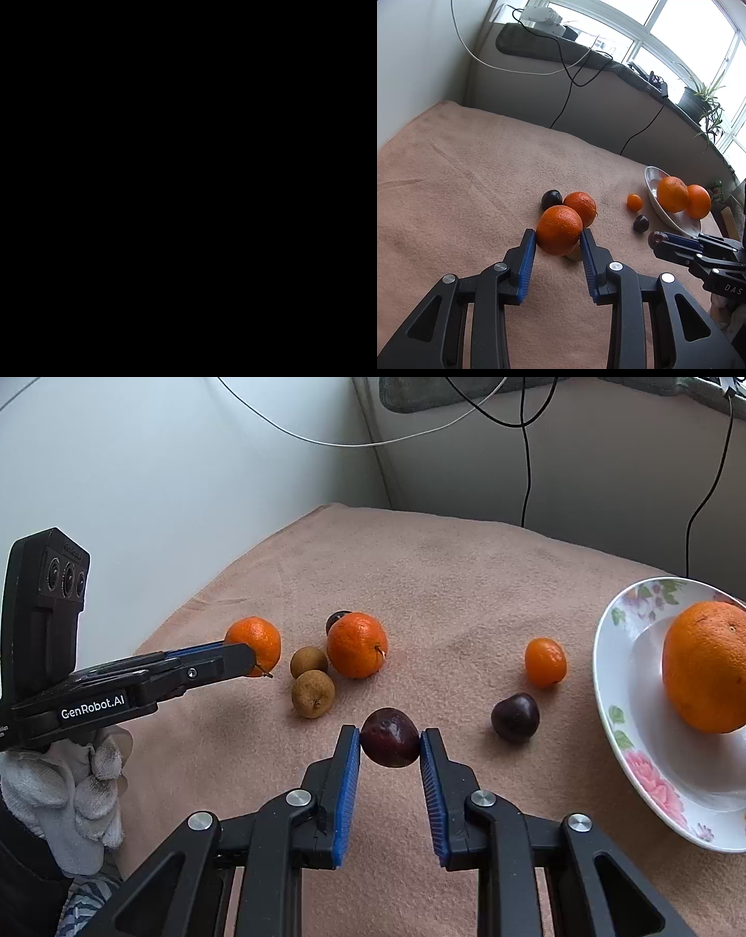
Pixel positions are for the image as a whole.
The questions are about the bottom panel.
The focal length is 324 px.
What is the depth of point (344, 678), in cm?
21.2
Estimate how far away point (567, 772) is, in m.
0.13
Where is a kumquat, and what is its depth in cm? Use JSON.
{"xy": [545, 662], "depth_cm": 16.0}
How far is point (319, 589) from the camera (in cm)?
29.2
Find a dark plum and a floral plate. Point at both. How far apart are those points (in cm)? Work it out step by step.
Dark plum: pixel (389, 737), depth ≈ 11.3 cm
Floral plate: pixel (640, 754), depth ≈ 10.6 cm
Gap across the image ≈ 11.4 cm
Depth gap = 11.3 - 10.6 = 0.7 cm
Straight-line distance = √(gap across the image² + depth gap²) = √(11.4² + 0.7²) = 11.4 cm
